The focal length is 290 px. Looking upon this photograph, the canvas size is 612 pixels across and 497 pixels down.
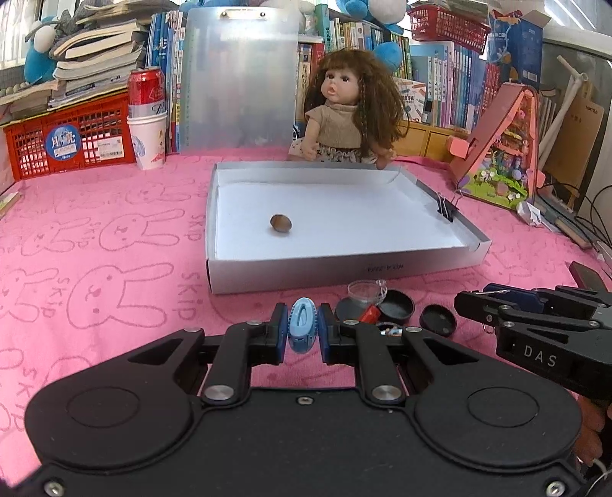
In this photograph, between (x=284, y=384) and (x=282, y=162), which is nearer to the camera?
(x=284, y=384)

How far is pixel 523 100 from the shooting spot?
35.2cm

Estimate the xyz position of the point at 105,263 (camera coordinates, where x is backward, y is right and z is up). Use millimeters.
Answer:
(-235, -199, -22)

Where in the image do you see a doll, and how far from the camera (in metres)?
(344, 111), 0.458 metres

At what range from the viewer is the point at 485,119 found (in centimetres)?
45.8

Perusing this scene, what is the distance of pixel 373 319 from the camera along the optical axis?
196 mm

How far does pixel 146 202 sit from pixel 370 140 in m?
0.381

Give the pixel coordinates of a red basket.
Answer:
(65, 142)

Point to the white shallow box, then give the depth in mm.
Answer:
[344,268], 236 mm

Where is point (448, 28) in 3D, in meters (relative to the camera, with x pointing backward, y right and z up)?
(-0.491, 0.354, 0.525)

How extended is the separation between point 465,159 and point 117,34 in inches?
27.92

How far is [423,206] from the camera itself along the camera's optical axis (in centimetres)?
39.3

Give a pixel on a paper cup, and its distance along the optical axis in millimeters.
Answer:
[148, 143], 424 millimeters

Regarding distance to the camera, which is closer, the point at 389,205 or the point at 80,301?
the point at 80,301

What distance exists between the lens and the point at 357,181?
1.461ft

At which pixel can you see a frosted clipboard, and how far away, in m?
[239, 77], 0.477 m

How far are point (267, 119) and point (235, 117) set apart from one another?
6.3 cm

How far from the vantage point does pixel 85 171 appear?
0.441 m

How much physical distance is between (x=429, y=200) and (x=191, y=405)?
406 mm

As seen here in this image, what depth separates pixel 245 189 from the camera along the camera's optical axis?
385 millimetres

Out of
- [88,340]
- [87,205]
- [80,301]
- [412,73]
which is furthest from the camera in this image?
[412,73]

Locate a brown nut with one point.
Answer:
[281,222]

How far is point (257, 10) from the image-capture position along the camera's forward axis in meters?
0.417
